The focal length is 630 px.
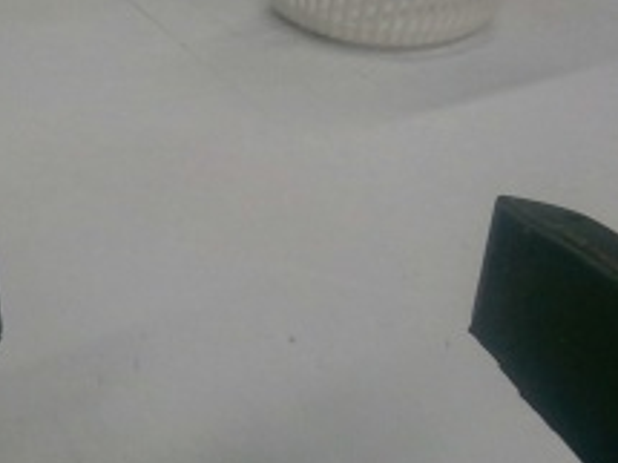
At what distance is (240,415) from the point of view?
0.478ft

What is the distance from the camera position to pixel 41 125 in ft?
0.742

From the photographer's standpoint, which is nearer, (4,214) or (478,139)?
(4,214)

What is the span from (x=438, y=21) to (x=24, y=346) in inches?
9.73

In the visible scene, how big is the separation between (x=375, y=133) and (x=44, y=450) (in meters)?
0.176

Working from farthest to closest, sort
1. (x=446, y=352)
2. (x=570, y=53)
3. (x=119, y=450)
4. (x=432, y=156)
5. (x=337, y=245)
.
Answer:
(x=570, y=53), (x=432, y=156), (x=337, y=245), (x=446, y=352), (x=119, y=450)

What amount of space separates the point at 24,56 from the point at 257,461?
0.216 metres

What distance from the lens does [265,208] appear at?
20.9 centimetres

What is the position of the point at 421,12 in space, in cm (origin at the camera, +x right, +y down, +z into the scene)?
(5.0, -10.0, 30.7)

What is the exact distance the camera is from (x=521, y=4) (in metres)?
0.394

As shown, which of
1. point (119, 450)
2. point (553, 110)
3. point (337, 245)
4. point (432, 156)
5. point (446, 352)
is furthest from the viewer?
point (553, 110)

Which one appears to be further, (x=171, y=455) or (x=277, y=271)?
(x=277, y=271)

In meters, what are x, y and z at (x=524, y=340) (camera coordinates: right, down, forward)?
(0.031, 0.016, 0.097)

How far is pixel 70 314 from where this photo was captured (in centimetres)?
15.9

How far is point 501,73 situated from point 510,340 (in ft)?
0.792

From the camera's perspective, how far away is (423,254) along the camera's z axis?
0.671 feet

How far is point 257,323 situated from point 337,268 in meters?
0.035

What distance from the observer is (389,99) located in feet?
0.922

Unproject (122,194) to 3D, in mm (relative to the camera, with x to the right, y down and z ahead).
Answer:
(-62, -13, 202)

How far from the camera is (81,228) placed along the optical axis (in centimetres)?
18.6

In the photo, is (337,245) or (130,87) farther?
(130,87)

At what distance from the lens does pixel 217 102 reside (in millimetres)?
258

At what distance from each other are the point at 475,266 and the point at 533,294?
110 millimetres
